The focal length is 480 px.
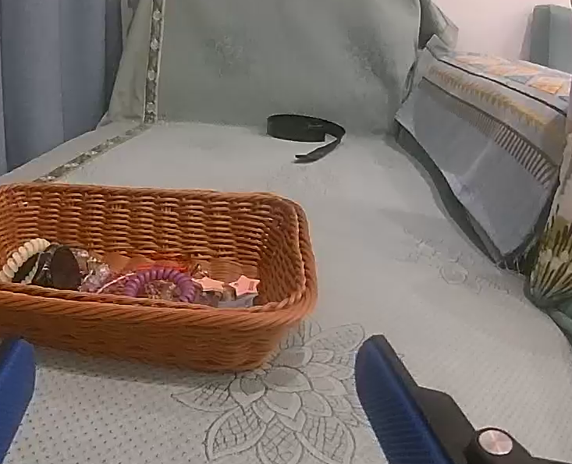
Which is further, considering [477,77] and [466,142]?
[477,77]

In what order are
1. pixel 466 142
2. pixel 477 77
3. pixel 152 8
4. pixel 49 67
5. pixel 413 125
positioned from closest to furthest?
pixel 466 142 → pixel 477 77 → pixel 49 67 → pixel 413 125 → pixel 152 8

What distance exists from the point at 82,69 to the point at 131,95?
15.1 centimetres

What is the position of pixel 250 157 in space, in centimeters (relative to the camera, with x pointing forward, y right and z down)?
(83.1, -6.0, -12.9)

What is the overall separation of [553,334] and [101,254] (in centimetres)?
42.7

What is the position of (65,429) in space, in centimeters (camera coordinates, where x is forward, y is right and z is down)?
(23.5, -12.1, 11.4)

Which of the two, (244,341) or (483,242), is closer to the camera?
(244,341)

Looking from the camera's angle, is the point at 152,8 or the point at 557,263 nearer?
the point at 557,263

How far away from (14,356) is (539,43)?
1.520 m

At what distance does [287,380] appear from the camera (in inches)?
11.87

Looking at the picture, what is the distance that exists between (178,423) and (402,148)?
0.944 m

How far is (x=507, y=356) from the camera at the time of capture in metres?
0.355

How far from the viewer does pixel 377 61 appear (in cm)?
114.9

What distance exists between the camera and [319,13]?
1136 mm

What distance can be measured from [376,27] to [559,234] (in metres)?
0.887

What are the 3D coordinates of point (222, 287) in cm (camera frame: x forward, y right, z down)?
(34.2, -4.5, 4.0)

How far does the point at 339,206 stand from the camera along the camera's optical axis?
63.6 cm

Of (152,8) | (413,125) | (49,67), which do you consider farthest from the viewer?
(152,8)

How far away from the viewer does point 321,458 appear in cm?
24.2

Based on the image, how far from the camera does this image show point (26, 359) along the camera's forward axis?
97 millimetres

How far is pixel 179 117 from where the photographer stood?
1.176 meters

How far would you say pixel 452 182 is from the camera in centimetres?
71.8

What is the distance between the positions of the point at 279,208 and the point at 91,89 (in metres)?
0.945
